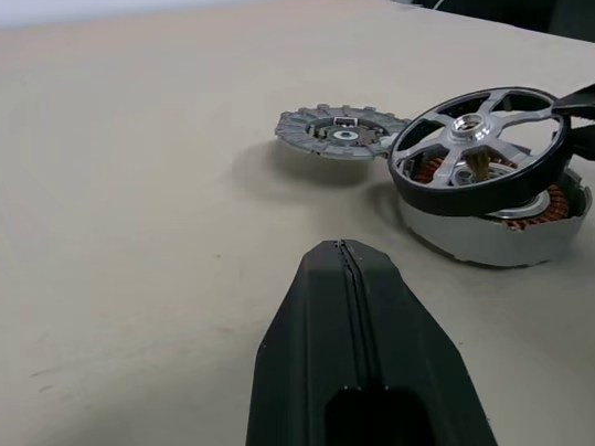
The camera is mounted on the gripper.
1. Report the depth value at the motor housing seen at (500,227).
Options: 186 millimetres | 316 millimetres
186 millimetres
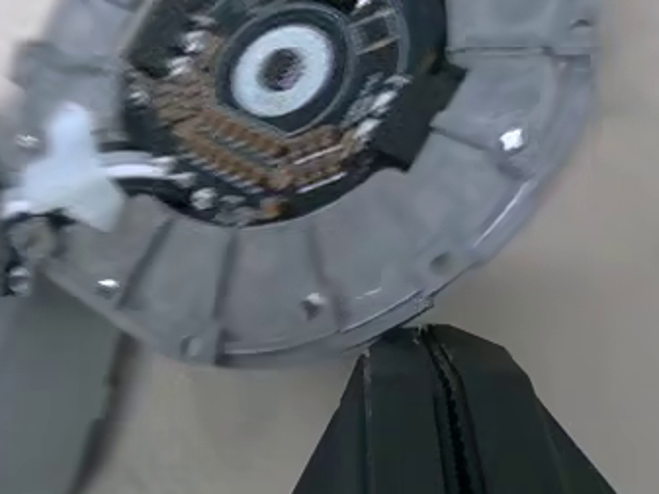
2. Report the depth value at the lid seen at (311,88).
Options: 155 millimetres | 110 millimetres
110 millimetres
